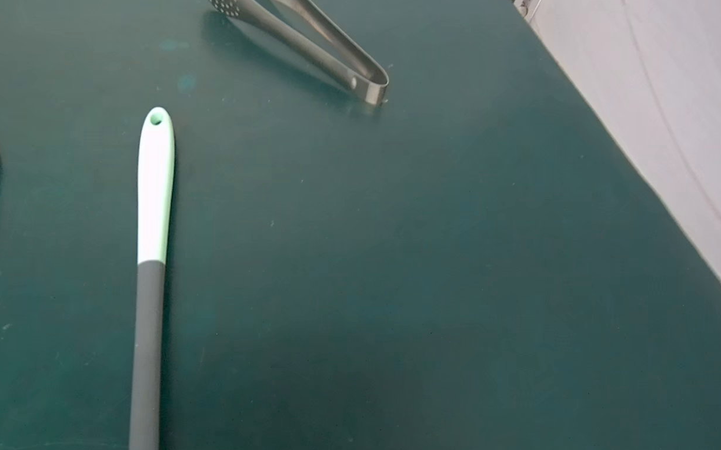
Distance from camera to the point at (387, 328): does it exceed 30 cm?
No
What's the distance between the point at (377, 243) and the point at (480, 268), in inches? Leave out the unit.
2.3
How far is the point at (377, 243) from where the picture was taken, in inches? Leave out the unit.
9.0
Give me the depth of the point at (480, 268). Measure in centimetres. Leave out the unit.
23.5
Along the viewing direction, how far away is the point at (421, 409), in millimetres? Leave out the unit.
180
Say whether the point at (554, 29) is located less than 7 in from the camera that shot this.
No
